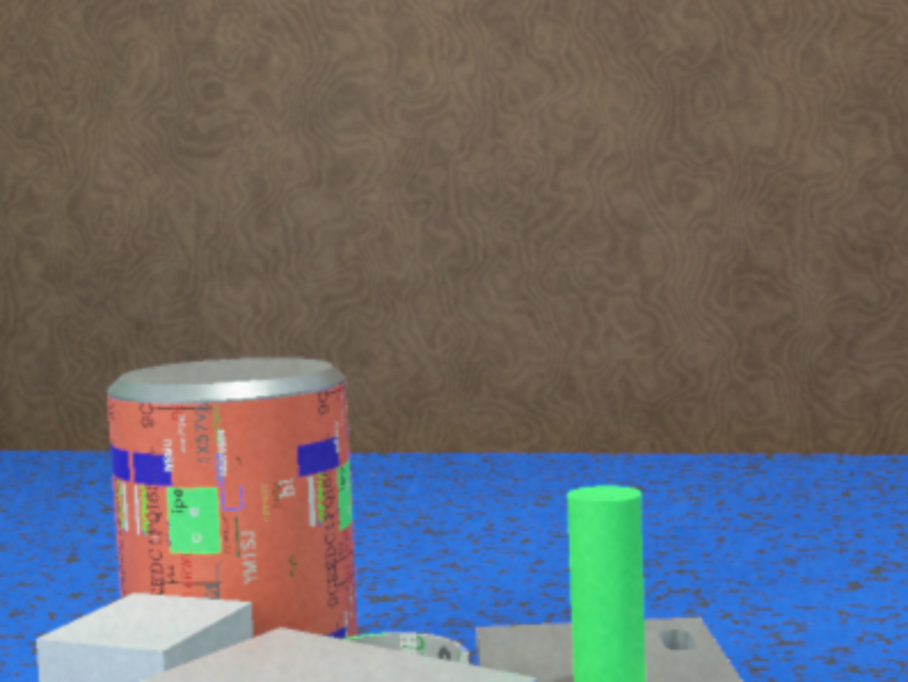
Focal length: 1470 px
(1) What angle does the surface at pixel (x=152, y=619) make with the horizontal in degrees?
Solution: 0
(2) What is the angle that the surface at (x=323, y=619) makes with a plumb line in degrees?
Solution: 0
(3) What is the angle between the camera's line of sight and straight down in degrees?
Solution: 84
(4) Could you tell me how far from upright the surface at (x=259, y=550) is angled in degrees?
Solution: 0
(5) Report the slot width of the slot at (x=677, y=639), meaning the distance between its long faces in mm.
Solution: 10
